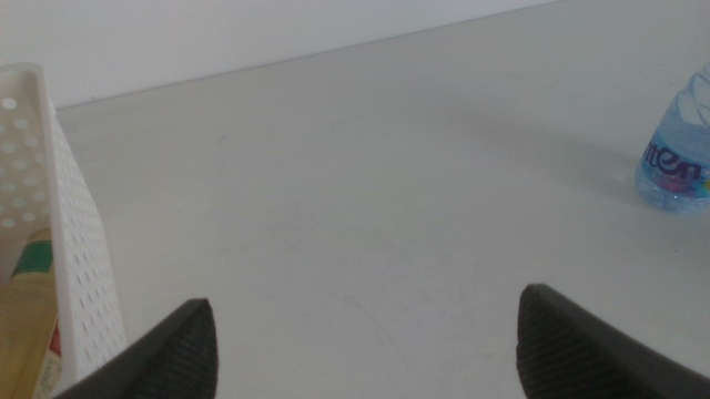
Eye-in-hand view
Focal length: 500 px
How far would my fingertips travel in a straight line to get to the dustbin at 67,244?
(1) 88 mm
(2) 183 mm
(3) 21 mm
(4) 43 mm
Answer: (2)
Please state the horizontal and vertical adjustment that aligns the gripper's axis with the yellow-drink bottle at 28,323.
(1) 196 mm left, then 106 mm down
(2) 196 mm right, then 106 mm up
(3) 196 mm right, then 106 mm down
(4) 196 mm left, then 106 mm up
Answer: (1)
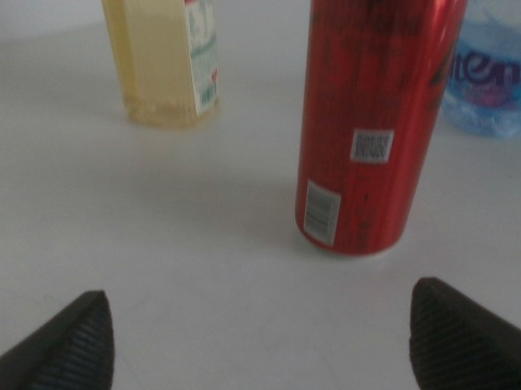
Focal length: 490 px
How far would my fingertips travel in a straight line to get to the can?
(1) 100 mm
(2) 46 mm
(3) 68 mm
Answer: (1)
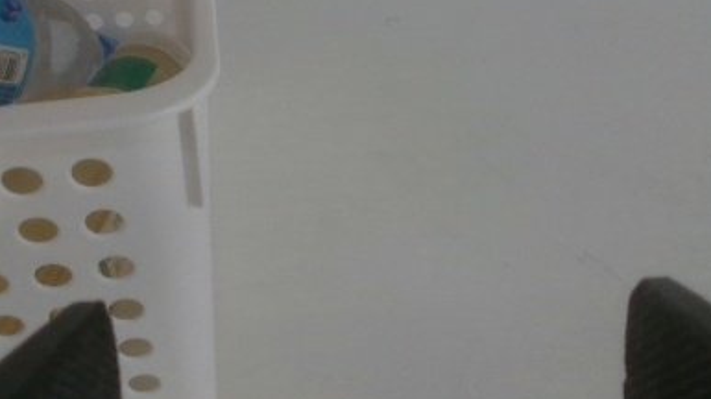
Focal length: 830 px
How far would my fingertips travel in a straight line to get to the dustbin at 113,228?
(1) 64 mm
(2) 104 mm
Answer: (2)
